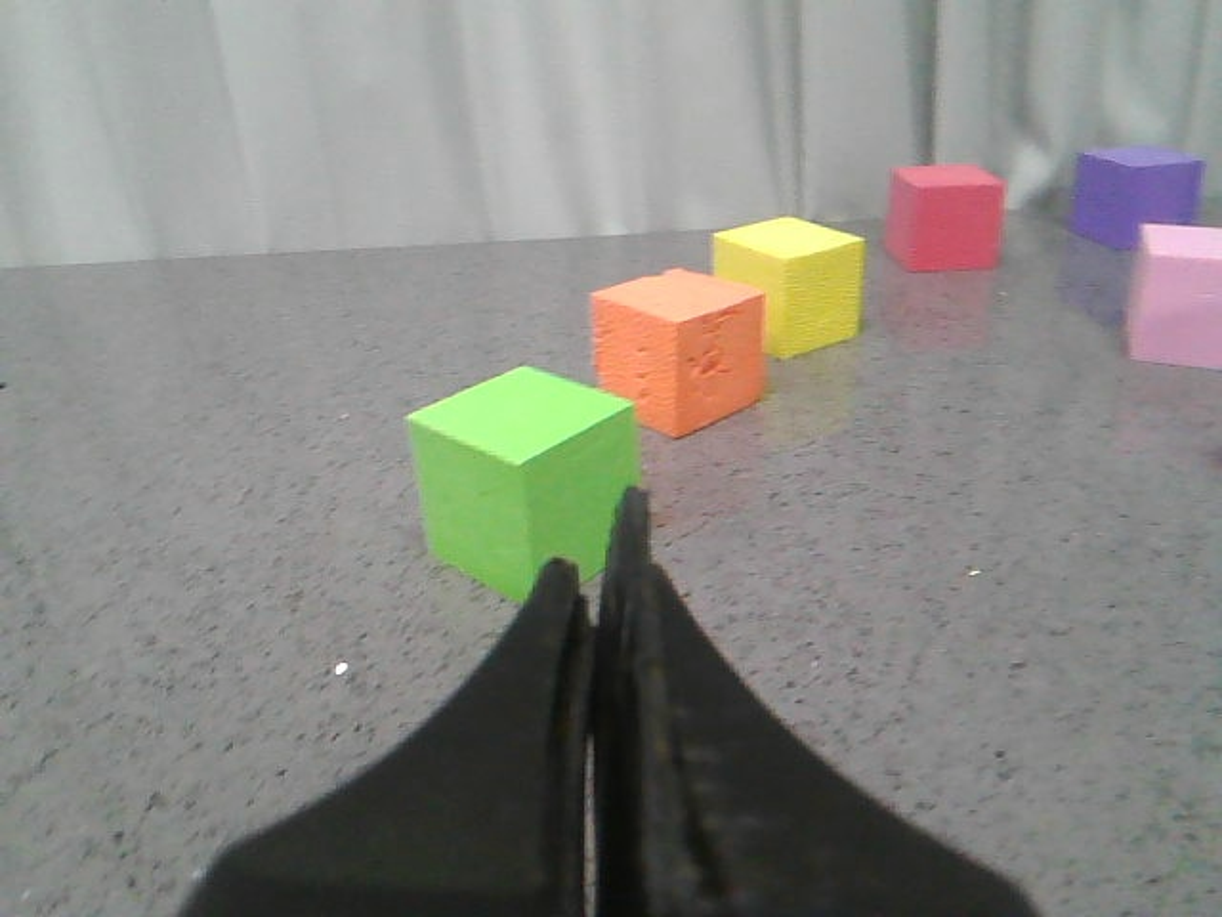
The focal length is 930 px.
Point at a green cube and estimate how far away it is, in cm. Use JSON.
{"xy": [527, 457], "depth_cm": 30.5}
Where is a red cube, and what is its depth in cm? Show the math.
Pixel: (948, 209)
Edges: (886, 217), (1003, 217)
Apparent size = 1003 - 886 = 117 px
True size ≈ 7.8 cm
Distance from the camera = focal length * true size / apparent size = 930 * 7.8 / 117 = 62.0 cm
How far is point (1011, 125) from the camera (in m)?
0.770
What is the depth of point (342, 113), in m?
0.709
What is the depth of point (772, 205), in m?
0.774
